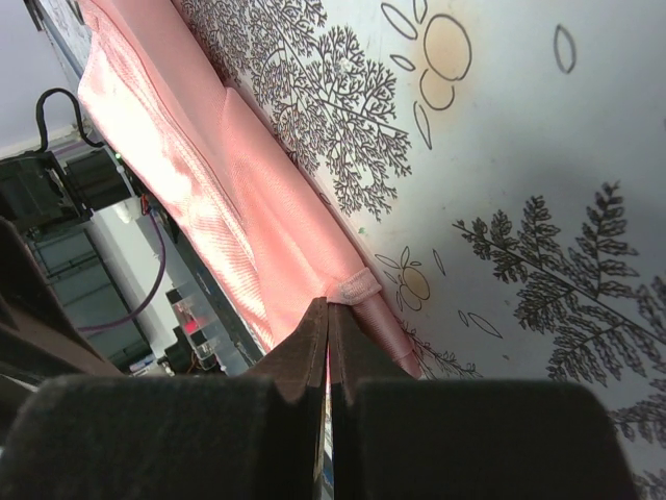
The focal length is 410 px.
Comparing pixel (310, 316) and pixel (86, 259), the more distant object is pixel (86, 259).
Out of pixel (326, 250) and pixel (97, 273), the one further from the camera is pixel (97, 273).
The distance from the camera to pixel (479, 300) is 4 inches.
